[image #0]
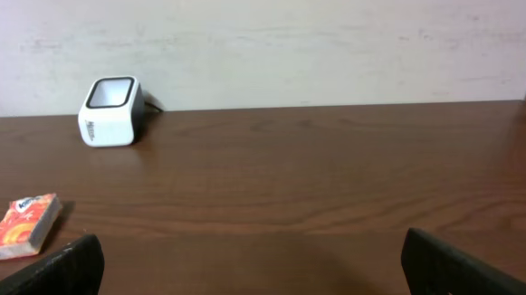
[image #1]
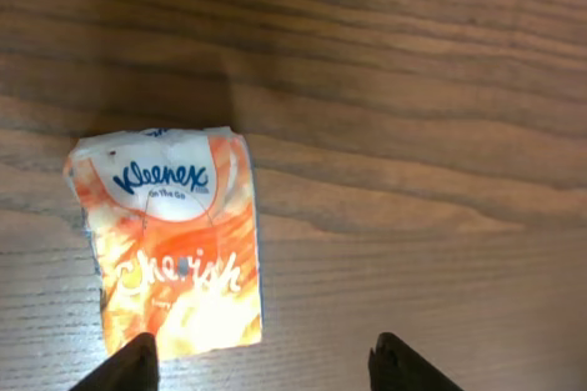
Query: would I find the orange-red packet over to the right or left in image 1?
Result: left
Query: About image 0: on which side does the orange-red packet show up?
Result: left
